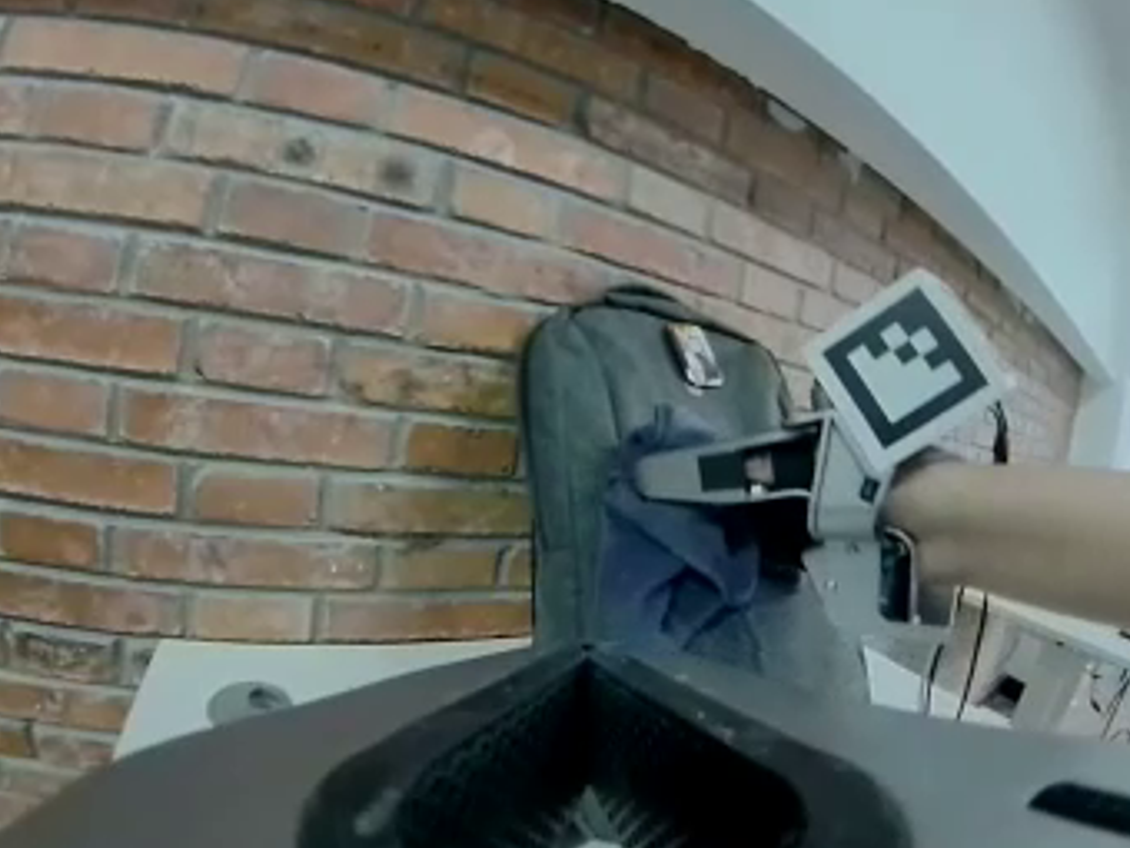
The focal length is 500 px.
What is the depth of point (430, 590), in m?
0.462
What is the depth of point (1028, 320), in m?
1.079
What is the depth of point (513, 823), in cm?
7.8
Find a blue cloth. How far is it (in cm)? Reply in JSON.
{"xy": [676, 580], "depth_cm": 27.3}
